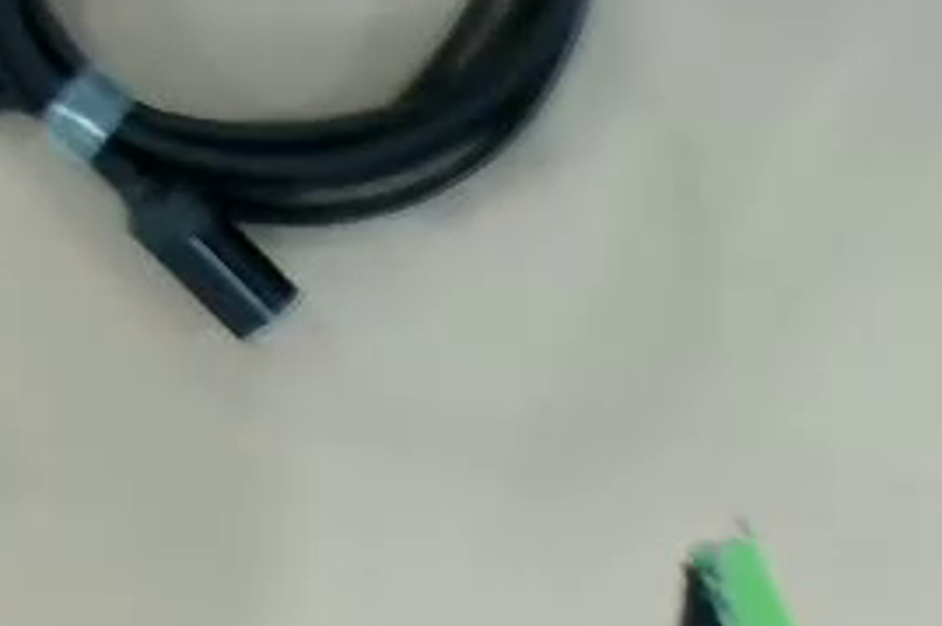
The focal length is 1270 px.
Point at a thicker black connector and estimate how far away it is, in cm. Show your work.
Location: (201, 246)
Edge pixels: (141, 186), (272, 317)
Apparent span = sqrt((272 - 141)^2 + (317 - 186)^2) = 185 px
Actual span ≈ 3.4 cm
Depth = focal length * actual span / apparent span = 1270 * 3.4 / 185 = 23.3 cm
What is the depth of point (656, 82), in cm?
25.4
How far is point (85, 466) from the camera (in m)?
0.250
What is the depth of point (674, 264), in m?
0.258
